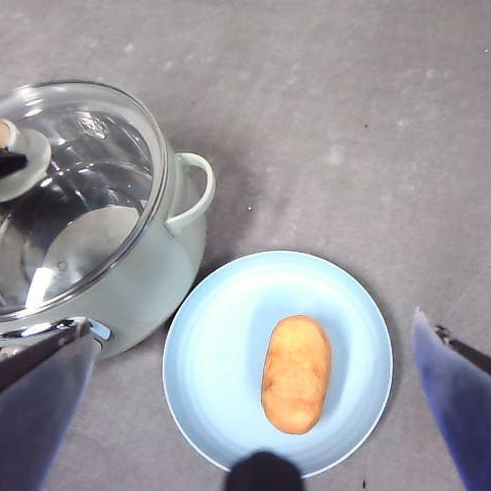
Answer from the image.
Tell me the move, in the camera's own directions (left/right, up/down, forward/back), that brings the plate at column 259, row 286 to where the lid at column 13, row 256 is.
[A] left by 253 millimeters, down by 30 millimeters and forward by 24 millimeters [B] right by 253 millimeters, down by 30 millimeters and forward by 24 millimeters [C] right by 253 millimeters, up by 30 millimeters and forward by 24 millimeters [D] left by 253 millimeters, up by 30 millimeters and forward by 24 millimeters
D
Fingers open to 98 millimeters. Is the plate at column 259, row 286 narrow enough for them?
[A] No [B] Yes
A
